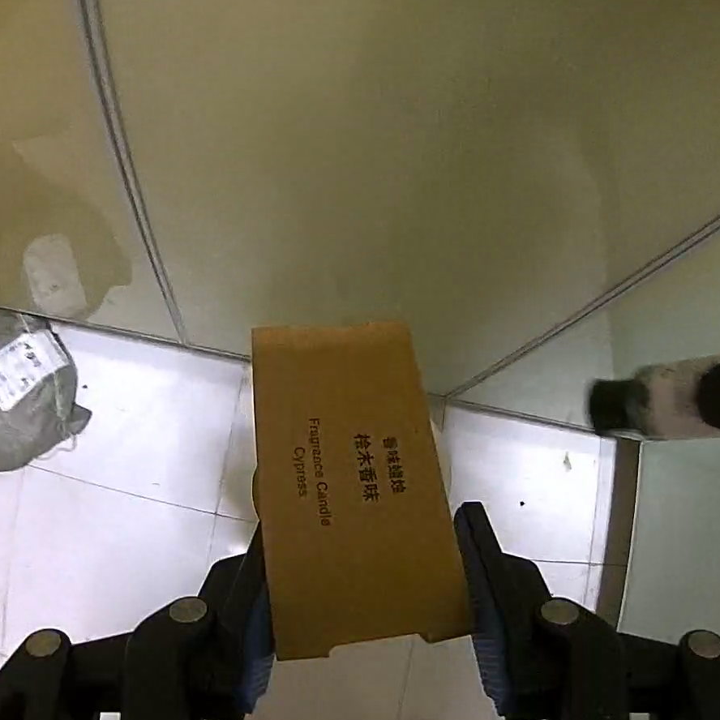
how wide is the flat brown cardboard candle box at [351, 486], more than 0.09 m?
no
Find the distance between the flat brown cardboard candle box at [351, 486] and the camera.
Its depth is about 10.3 cm.
